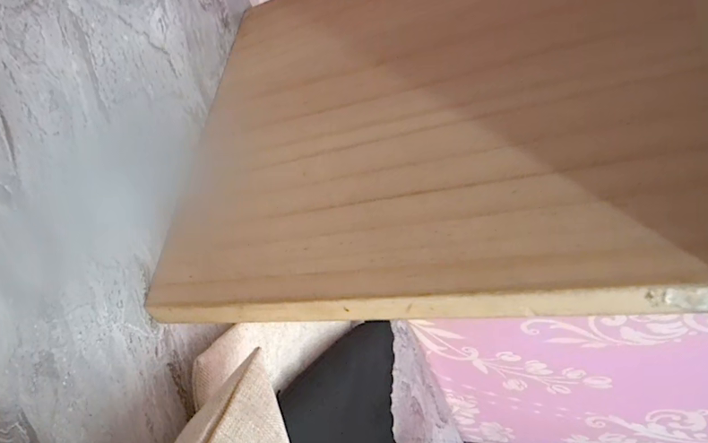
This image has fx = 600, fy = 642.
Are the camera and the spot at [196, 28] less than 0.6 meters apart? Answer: yes
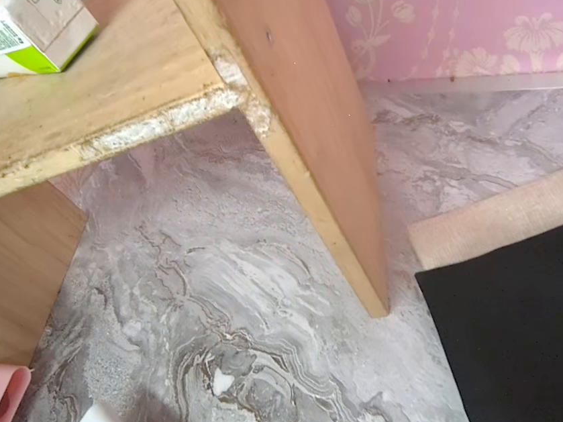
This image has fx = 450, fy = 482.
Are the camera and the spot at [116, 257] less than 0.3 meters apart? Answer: no
